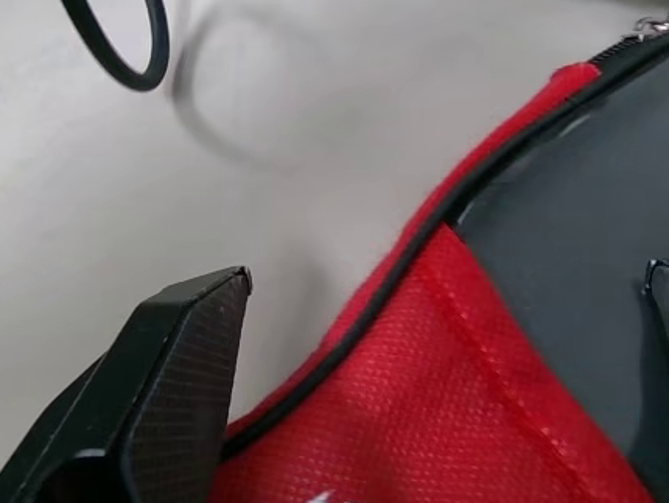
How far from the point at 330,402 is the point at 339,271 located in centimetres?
3.5

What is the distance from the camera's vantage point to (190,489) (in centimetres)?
7.7

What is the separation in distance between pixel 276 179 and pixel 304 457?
0.247 feet

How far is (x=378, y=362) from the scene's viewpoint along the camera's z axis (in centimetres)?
10.8

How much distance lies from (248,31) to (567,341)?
137 mm

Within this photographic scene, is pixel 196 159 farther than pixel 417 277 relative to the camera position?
Yes

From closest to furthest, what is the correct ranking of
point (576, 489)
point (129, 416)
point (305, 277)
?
point (129, 416)
point (576, 489)
point (305, 277)

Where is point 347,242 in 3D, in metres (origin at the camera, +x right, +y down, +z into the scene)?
(0.003, -0.002, 0.138)

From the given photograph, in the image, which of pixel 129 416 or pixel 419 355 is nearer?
pixel 129 416

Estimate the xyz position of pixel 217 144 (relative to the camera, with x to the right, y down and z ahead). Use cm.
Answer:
(-3.1, -2.9, 16.7)

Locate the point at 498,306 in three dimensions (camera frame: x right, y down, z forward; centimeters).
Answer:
(2.9, 1.0, 10.8)

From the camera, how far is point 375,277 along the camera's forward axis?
118 millimetres

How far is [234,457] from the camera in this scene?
0.344 ft

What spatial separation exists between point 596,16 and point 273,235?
4.24 inches

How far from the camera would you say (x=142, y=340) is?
0.074 m

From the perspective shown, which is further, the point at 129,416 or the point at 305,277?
the point at 305,277

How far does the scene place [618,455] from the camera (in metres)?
0.094

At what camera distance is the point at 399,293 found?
0.376 ft

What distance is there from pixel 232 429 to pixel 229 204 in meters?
0.063

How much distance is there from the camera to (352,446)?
0.102 m

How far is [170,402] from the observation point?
0.071 meters

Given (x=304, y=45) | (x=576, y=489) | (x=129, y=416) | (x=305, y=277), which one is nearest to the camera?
(x=129, y=416)
